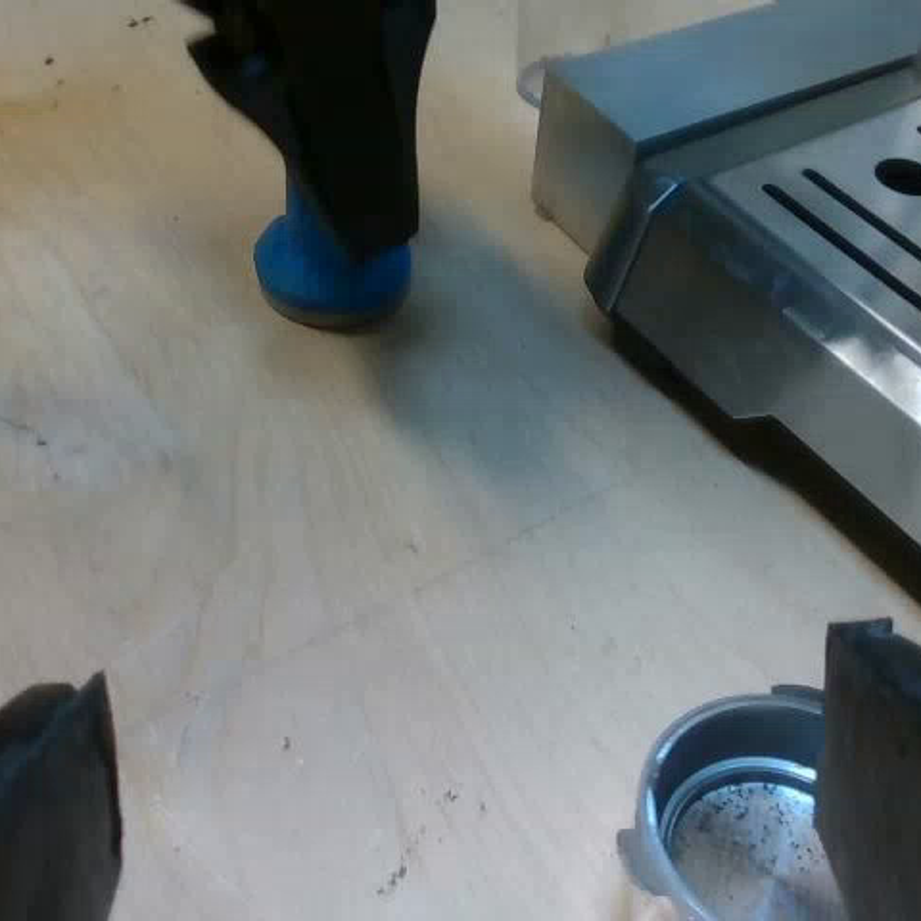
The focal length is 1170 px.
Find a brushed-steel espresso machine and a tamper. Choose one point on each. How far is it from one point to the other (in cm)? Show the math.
Brushed-steel espresso machine: pixel (676, 135), depth ≈ 36.6 cm
Tamper: pixel (330, 279), depth ≈ 36.3 cm
Gap across the image ≈ 11.6 cm
Depth gap = 36.6 - 36.3 = 0.3 cm
Distance = √(gap across the image² + depth gap²) = √(11.6² + 0.3²) = 11.6 cm
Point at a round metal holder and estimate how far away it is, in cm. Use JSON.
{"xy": [730, 816], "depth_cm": 24.8}
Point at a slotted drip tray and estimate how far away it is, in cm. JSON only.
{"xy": [906, 231], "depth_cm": 32.5}
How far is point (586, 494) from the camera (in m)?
0.331
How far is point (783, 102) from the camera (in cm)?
38.2
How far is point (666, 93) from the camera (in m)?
0.380
